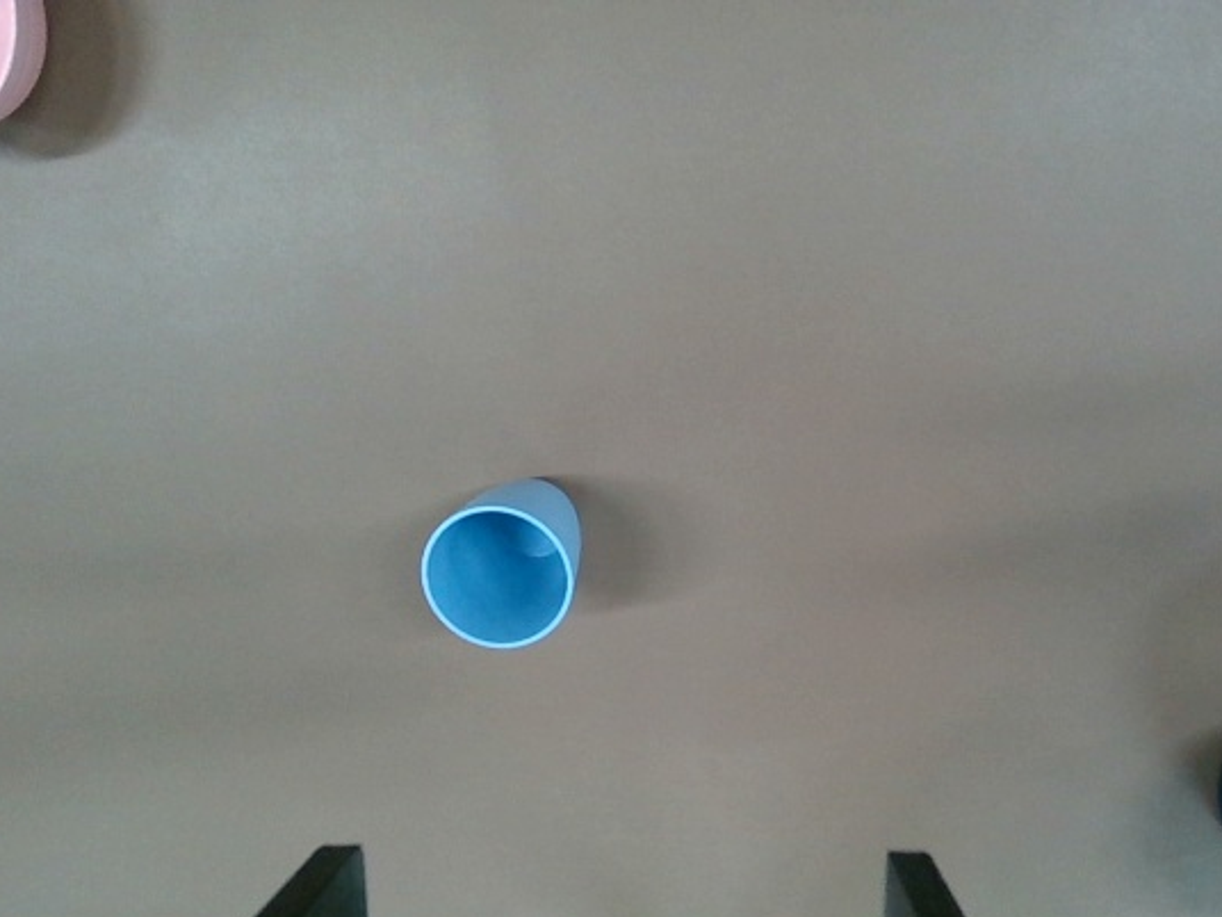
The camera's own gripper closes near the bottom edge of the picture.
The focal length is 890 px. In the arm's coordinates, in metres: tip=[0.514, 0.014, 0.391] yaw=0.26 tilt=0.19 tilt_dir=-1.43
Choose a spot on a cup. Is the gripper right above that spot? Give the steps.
Cup: pixel (500, 564)
Spot straight below the gripper: (680, 455)
Gap right in the image ≈ -0.109 m
Gap up in the image ≈ -0.058 m
Image right, in the arm's axes = (cos(yaw), sin(yaw)) = (cos(0.26), sin(0.26)) = (0.966, 0.257)
Image up, in the arm's axes = (-sin(yaw), cos(yaw)) = (-0.257, 0.966)
Move = gap right × image right + gap up × image up = -0.109 × (0.966, 0.257) + (-0.058) × (-0.257, 0.966) = (-0.090, -0.084) m
Goal = tip + move = (0.514, 0.014) + (-0.090, -0.084) = (0.424, -0.070) m
Distance to move = √((-0.090)² + (-0.084)²) = 0.123 m
Lined up (within 0.02 m)? 0.123 ≥ 0.02, so no
